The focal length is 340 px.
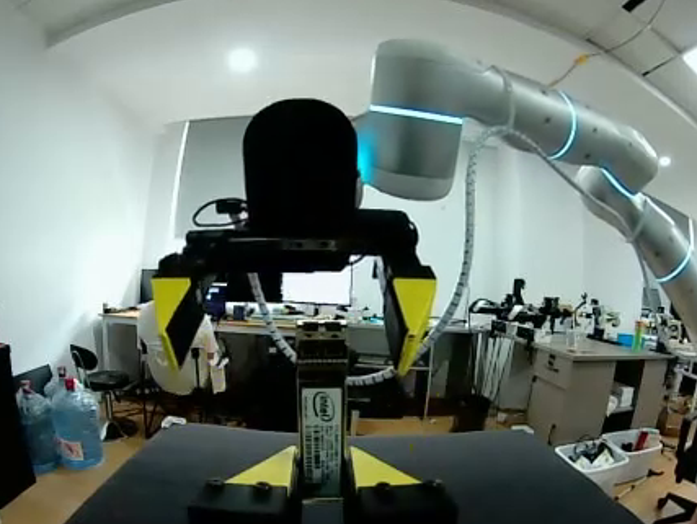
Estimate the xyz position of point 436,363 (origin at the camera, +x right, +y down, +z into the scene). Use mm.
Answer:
(742, 817, 2697)

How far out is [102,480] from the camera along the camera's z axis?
1106 millimetres

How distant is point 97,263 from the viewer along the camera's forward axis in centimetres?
218.8

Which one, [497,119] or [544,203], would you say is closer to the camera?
[497,119]

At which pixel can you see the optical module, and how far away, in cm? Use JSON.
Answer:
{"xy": [320, 413], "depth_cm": 9.9}

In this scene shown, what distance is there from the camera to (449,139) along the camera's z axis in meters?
0.316

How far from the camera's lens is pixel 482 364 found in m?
2.506

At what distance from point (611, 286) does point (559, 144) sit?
10.125ft

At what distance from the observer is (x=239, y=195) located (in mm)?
2971

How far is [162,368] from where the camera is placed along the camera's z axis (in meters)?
1.714

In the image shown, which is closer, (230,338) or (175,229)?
(230,338)

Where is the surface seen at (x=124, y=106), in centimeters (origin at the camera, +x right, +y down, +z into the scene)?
(-190.1, -148.4, 235.7)

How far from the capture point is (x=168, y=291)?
0.130 metres

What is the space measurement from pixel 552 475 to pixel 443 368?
2.454 meters

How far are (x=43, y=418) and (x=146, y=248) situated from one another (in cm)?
208.2

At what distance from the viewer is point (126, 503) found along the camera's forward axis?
25.7 centimetres

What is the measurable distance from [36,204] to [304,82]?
2.139 meters

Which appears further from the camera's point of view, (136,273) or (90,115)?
(136,273)
